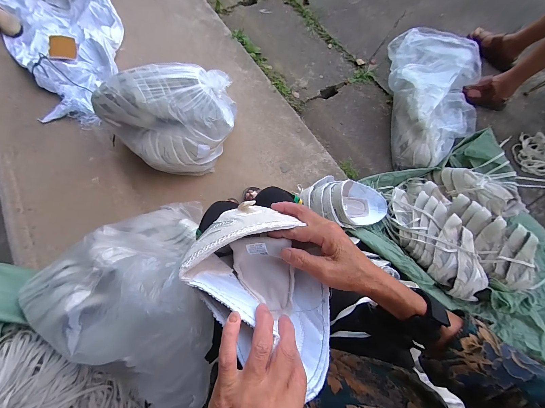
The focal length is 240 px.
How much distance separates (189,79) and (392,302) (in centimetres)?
78.3

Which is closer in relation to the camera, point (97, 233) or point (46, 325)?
point (46, 325)

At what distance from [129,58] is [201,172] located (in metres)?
0.759

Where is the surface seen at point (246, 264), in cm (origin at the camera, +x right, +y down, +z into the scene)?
(-3.3, 7.9, 30.8)

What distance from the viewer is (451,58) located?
877 millimetres

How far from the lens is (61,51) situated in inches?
45.65

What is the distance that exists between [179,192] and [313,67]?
0.828 metres

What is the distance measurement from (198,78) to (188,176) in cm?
33.7

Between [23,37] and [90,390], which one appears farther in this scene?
[23,37]

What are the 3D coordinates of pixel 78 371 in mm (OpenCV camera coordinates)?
(-473, 410, 578)

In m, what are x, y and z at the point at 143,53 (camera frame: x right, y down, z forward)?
(-0.617, -0.723, 1.136)

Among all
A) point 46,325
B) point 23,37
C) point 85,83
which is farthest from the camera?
point 23,37

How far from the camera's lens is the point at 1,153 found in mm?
922

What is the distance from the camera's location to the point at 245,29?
1170 millimetres

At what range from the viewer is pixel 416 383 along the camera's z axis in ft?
1.046

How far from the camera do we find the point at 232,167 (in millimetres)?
894

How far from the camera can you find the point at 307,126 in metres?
0.974

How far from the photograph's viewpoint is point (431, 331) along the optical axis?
0.820 feet

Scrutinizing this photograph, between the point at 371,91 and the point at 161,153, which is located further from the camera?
the point at 371,91

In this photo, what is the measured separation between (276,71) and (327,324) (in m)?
1.112

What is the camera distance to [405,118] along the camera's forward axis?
33.06 inches

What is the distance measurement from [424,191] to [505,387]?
56.9 cm

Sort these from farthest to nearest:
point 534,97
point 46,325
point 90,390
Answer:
point 534,97, point 90,390, point 46,325
